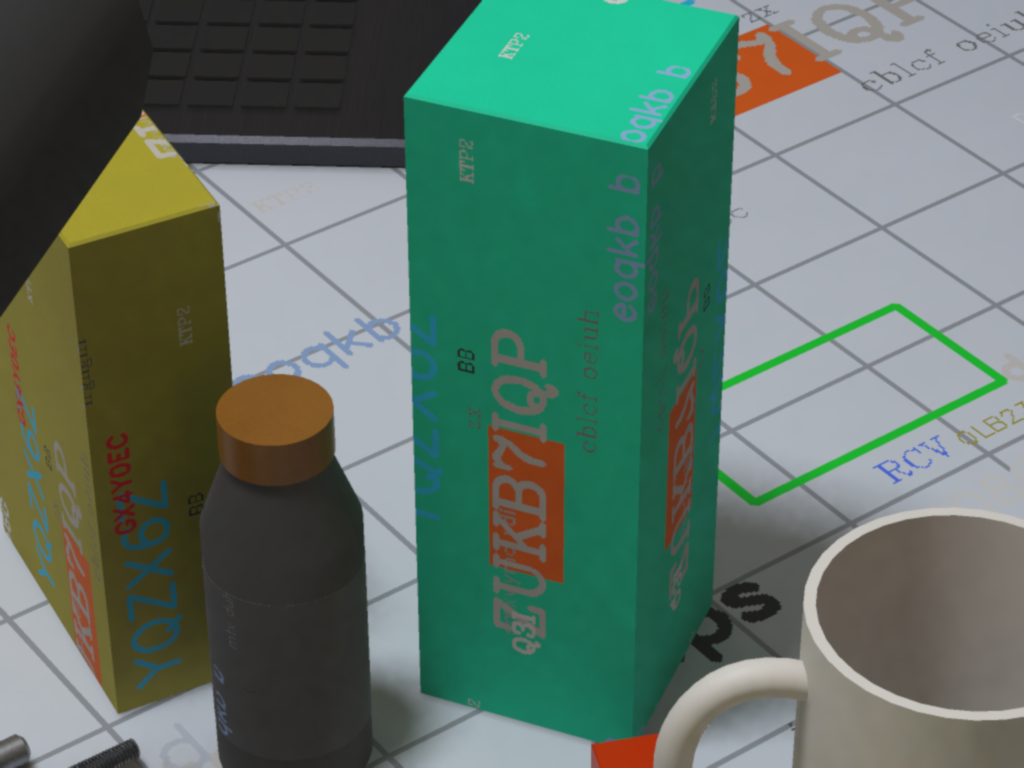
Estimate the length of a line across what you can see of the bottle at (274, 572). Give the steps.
Physical size ≈ 4.2 cm
Edge pixels: (203, 576), (365, 568)
Size in the image = sqrt((365 - 203)^2 + (576 - 568)^2) = 162 px
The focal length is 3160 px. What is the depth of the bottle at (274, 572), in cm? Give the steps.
Depth = focal length * physical size / size in the image = 3160 * 4.2 / 162 = 81.9 cm
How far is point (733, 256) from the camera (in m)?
1.064
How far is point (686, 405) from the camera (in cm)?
84.1
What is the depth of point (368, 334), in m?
1.029
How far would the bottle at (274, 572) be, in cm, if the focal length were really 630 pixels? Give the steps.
Depth = focal length * physical size / size in the image = 630 * 4.2 / 162 = 16.3 cm
